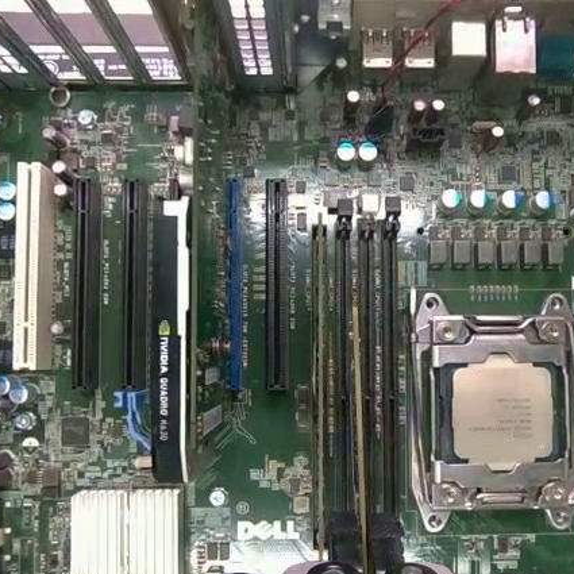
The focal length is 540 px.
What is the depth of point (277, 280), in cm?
23.1
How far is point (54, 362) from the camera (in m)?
0.228
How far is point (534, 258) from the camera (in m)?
0.232
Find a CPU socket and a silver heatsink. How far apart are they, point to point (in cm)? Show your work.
CPU socket: pixel (494, 378), depth ~ 22.8 cm
Silver heatsink: pixel (124, 532), depth ~ 21.8 cm
Gap in the image plane ~ 16.7 cm
Depth gap = 22.8 - 21.8 = 1.0 cm
Straight-line distance = sqrt(gap in the image plane**2 + depth gap**2) = sqrt(16.7**2 + 1.0**2) = 16.7 cm
